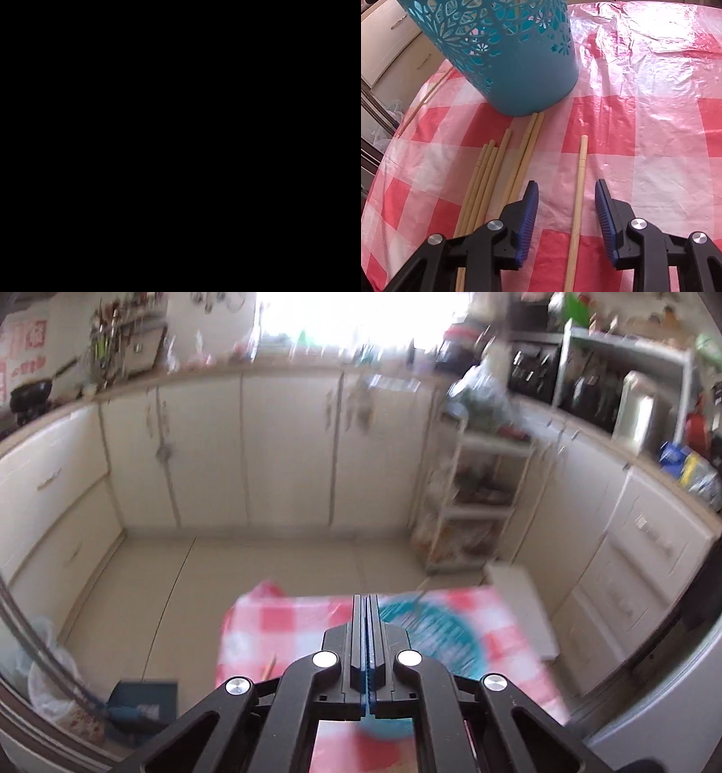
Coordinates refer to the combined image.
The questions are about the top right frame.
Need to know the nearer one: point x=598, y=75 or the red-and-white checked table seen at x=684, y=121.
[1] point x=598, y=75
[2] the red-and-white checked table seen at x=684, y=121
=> 2
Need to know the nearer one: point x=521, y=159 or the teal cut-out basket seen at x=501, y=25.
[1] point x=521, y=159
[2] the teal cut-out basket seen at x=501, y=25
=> 2
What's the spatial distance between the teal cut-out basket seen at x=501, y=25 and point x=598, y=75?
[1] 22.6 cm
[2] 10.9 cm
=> 2
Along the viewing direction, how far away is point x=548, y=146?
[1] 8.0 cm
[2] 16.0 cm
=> 2
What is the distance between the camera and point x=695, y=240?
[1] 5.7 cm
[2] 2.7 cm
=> 1
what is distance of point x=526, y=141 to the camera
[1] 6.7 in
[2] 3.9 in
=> 1
